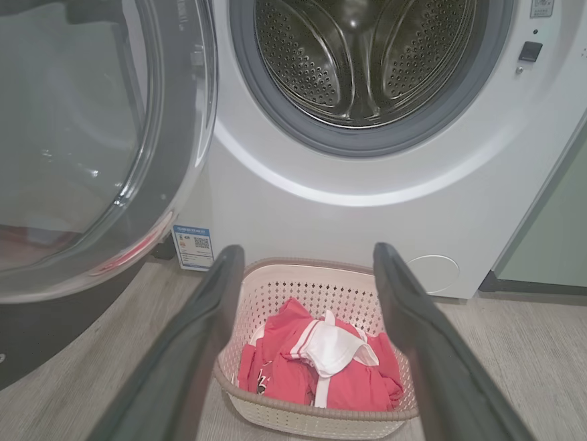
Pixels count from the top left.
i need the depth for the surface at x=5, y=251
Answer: 9.4 in.
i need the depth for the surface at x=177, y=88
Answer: 13.8 in.
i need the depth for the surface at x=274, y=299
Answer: 23.7 in.
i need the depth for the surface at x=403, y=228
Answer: 22.2 in.
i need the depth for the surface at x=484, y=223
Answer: 21.1 in.
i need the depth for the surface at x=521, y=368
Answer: 22.5 in.
